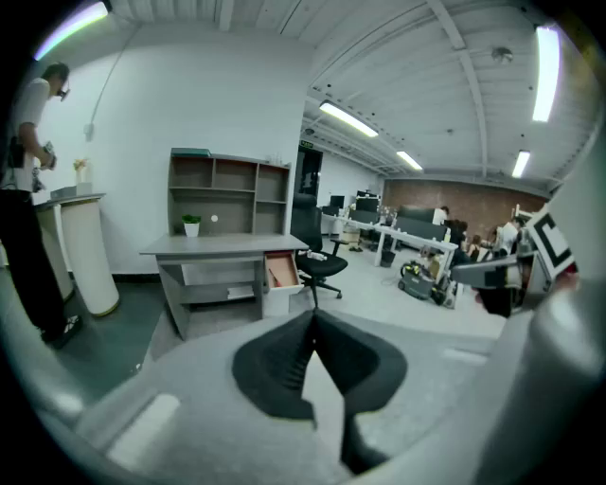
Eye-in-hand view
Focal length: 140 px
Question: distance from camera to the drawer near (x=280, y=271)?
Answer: about 0.94 metres

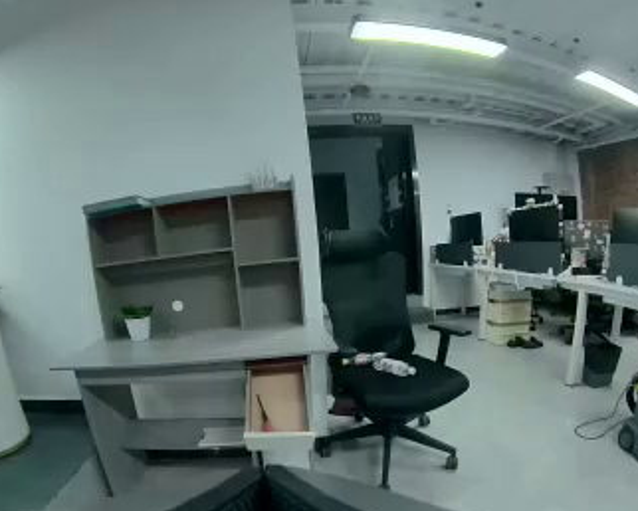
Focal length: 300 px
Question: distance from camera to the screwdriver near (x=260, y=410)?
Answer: about 0.85 metres

